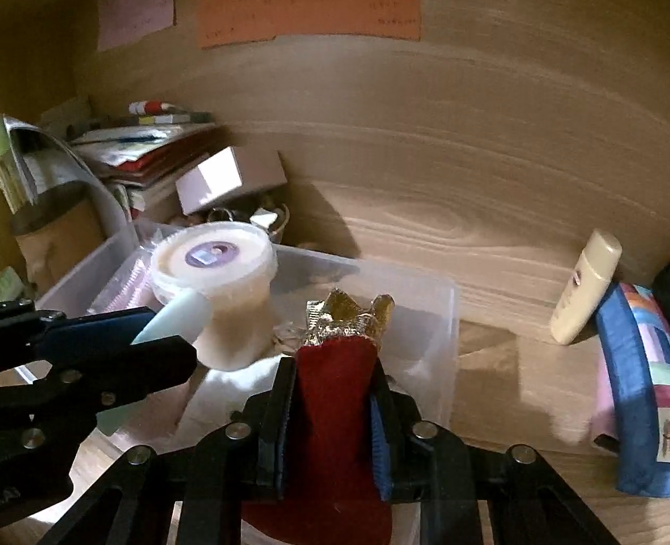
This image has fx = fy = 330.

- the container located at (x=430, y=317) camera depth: 0.197 metres
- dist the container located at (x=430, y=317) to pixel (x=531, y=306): 0.149 metres
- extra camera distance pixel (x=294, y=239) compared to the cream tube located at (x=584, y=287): 0.136 metres
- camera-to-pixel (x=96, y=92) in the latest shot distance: 0.306 metres
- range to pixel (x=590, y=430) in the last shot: 0.166 metres
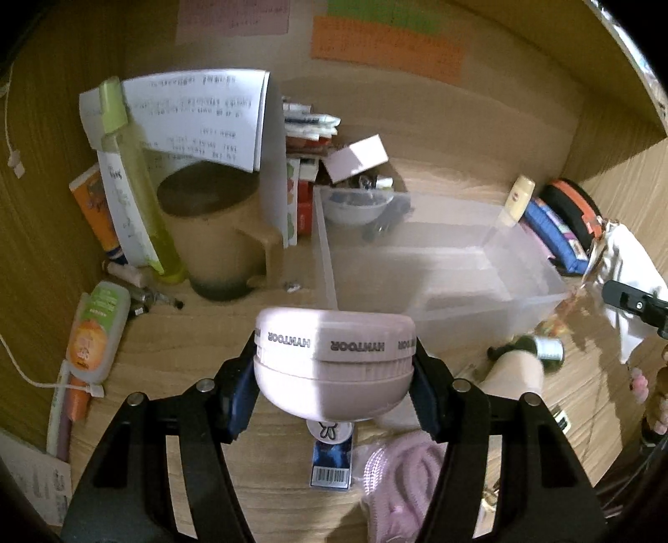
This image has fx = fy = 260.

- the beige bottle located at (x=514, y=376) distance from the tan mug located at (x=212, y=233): 0.250 metres
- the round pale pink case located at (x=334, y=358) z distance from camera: 0.074 metres
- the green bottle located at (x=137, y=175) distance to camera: 0.156 metres
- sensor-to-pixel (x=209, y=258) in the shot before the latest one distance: 0.159 metres
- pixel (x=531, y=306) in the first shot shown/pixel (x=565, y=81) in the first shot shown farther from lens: Pixel (x=531, y=306) in the first shot shown
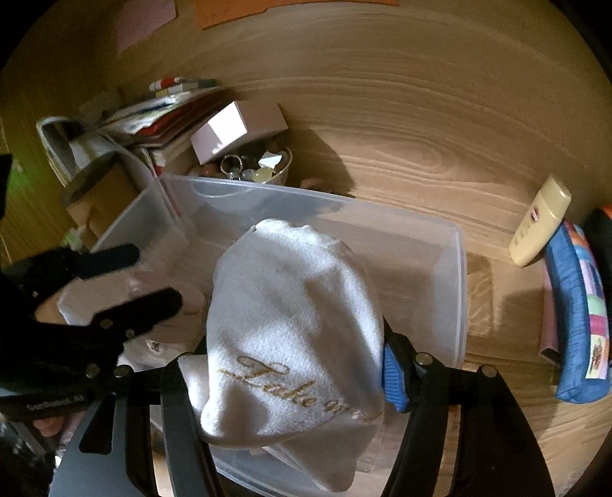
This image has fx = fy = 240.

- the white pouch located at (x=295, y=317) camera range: 0.072 metres
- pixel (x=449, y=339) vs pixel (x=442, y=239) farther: Pixel (x=442, y=239)
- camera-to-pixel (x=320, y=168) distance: 0.256 metres
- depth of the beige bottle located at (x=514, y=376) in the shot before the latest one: 0.148 metres
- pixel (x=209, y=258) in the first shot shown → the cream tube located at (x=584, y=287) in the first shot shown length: 0.260 metres
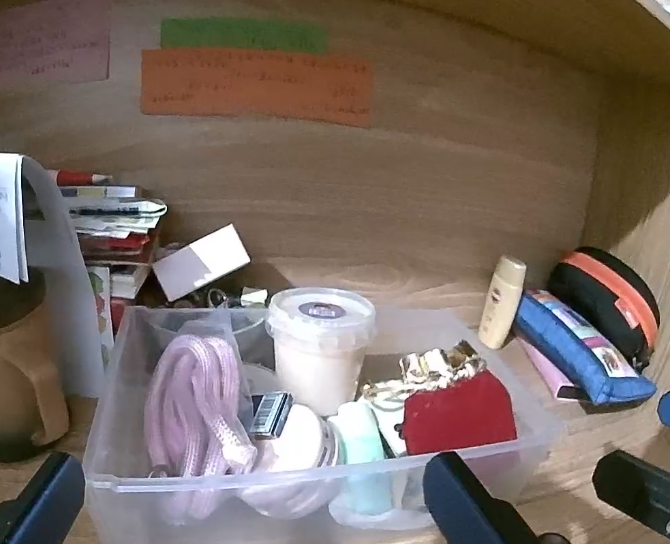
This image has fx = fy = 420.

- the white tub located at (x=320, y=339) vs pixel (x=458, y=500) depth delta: 0.141 metres
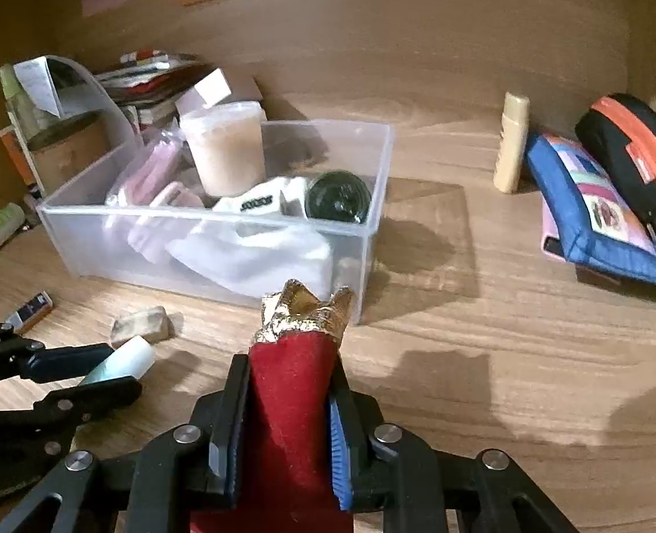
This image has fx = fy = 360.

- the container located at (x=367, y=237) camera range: 0.165 metres
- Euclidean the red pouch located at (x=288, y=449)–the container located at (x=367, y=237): 0.107 metres
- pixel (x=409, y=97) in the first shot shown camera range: 0.225 metres
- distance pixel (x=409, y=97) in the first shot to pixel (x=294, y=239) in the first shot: 0.181 metres
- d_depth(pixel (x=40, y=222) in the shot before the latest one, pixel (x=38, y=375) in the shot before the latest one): 0.039 metres
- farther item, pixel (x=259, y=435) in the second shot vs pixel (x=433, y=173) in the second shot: Pixel (x=433, y=173) in the second shot
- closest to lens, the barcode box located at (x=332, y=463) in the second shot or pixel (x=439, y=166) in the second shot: The barcode box located at (x=332, y=463) in the second shot
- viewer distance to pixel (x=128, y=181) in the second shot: 0.146 metres
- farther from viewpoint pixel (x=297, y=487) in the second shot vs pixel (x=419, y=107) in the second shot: Pixel (x=419, y=107) in the second shot
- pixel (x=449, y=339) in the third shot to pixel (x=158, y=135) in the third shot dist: 0.262 metres
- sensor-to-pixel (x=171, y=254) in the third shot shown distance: 0.221 metres
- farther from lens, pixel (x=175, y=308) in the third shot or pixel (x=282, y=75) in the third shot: Pixel (x=282, y=75) in the third shot
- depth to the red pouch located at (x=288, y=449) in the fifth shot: 0.080 metres
